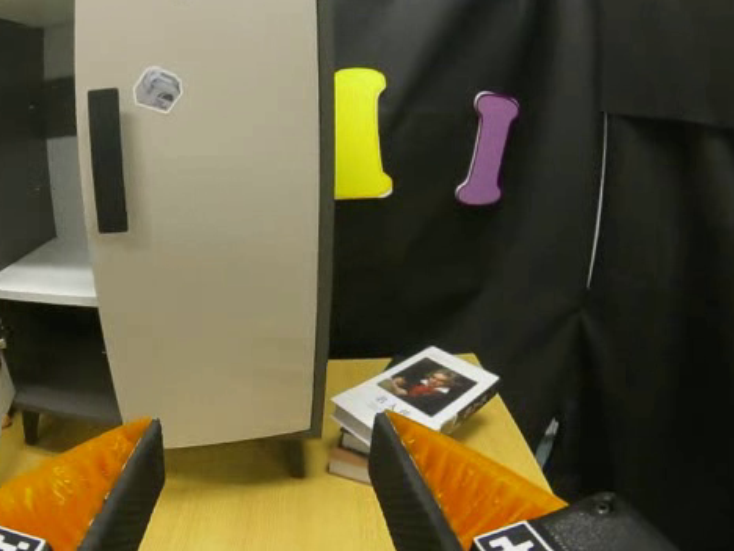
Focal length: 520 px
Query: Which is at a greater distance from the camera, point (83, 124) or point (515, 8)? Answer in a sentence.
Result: The farther one is point (515, 8).
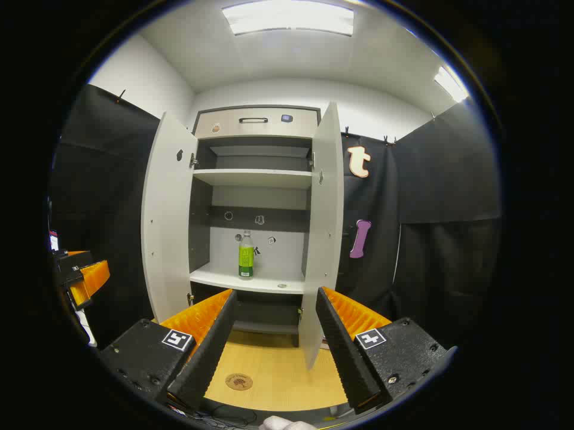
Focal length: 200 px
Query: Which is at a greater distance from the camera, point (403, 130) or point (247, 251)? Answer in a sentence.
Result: The farther one is point (403, 130).
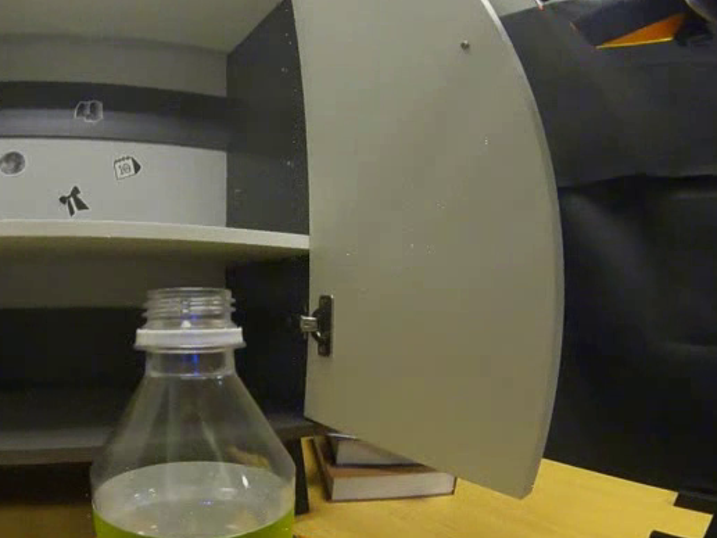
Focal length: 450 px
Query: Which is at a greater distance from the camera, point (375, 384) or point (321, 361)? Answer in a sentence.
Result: The farther one is point (321, 361).
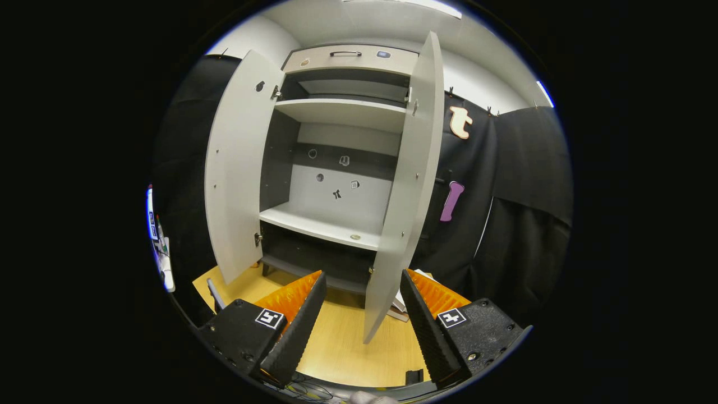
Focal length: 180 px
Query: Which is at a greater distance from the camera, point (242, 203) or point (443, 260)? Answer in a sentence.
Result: The farther one is point (443, 260).
